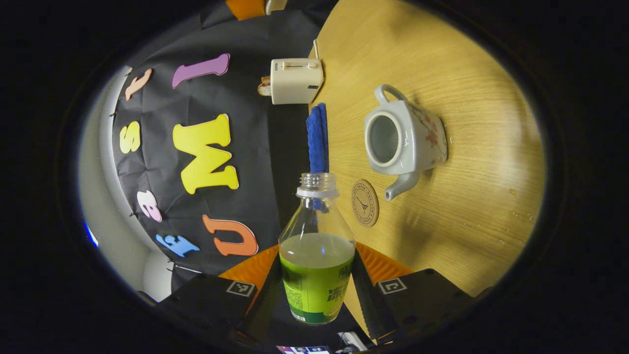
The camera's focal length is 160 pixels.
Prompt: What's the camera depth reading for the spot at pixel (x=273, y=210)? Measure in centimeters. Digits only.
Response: 63

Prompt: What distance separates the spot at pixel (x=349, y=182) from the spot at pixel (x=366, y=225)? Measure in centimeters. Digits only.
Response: 11

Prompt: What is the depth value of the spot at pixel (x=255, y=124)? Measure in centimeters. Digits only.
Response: 54

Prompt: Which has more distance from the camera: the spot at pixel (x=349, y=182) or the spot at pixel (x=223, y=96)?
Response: spot at pixel (x=223, y=96)

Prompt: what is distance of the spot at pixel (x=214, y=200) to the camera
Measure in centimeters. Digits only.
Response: 58

